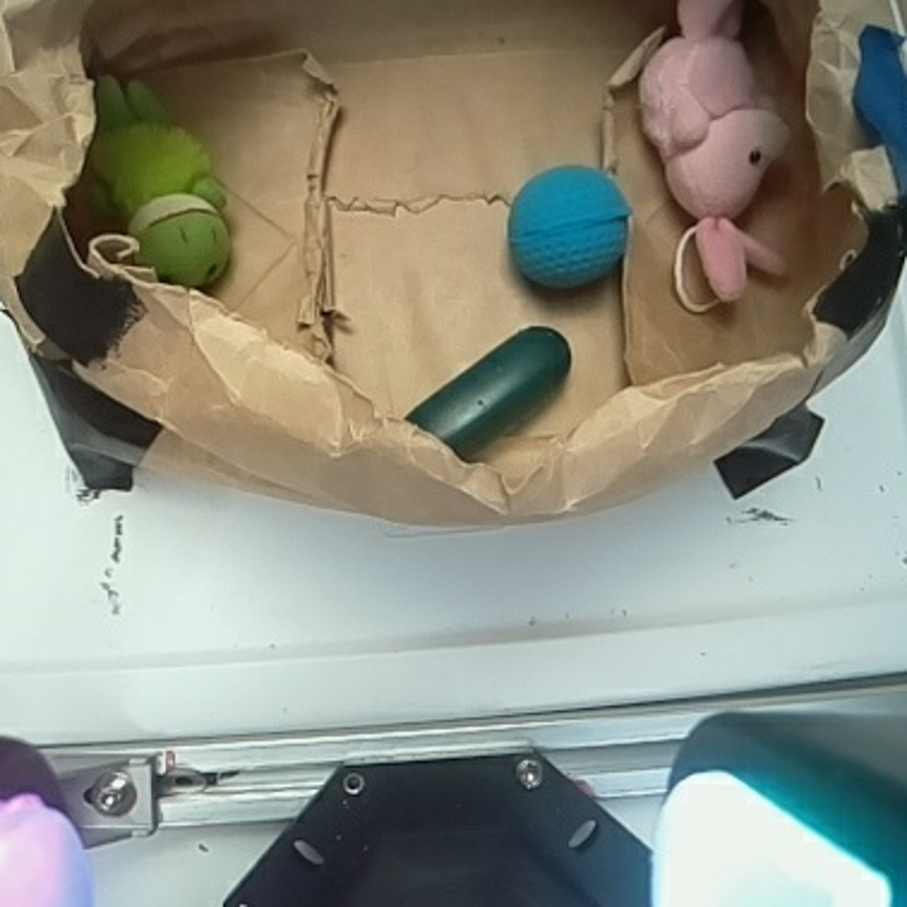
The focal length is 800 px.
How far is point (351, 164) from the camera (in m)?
0.299
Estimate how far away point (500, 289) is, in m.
0.291
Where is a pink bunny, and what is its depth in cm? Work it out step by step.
Position in the image: (709, 123)
Edges: (658, 152), (787, 124)
Size in the image = √((787 − 658)² + (152 − 124)²) = 132 px
True size ≈ 4.3 cm
Depth = focal length × true size ÷ size in the image = 800 × 4.3 ÷ 132 = 26.1 cm
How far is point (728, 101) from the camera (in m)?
0.261
